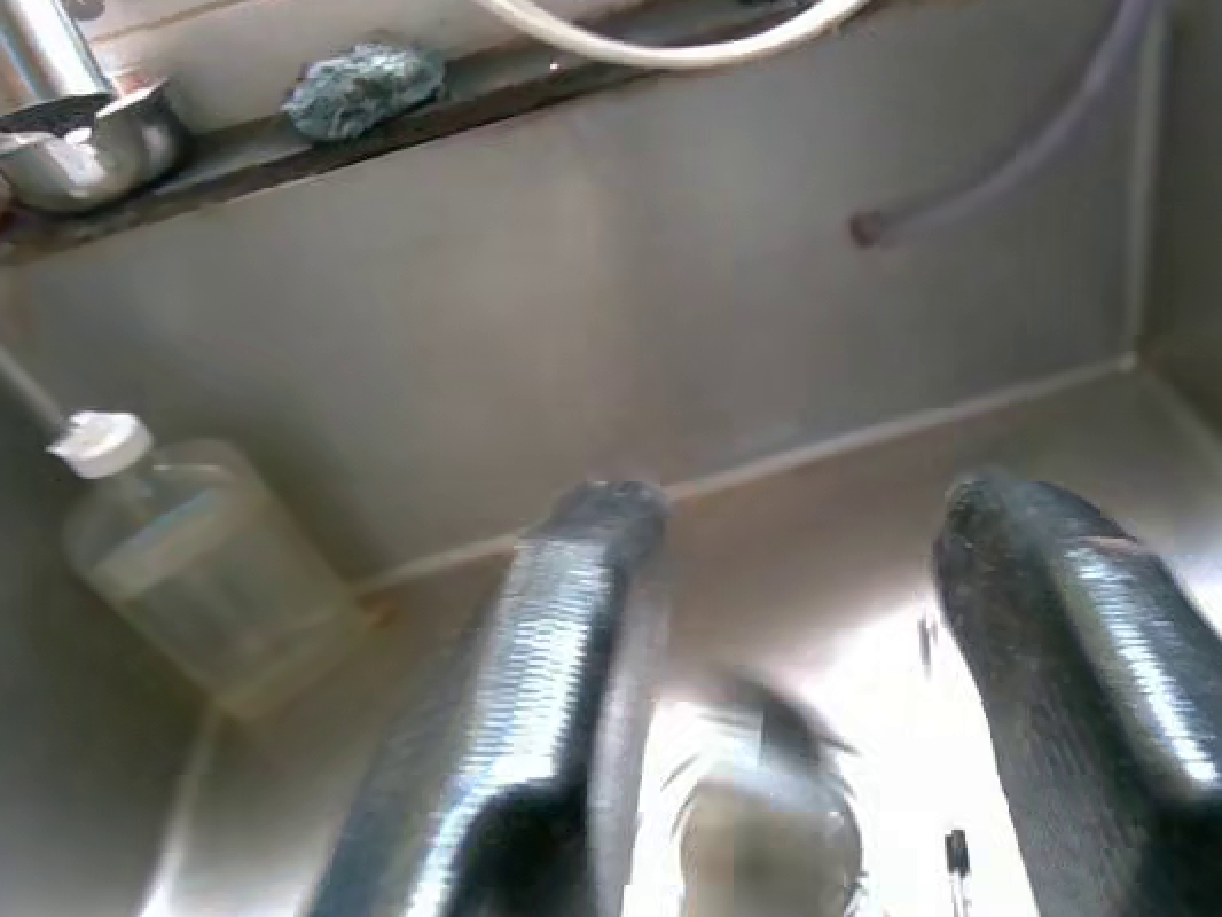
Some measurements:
How long do you think the small bottle at column 179, row 537 is? A rough figure will do. Say it as you would aloud. -> Seventeen centimetres.
Let's figure out how wide the small bottle at column 179, row 537 is. A rough figure will do. Say it as you would aloud. -> Eight centimetres.
how far away is the small bottle at column 179, row 537 from the camera in this shot
A rough figure will do. Say it as you would aloud. -> Thirty-nine centimetres.
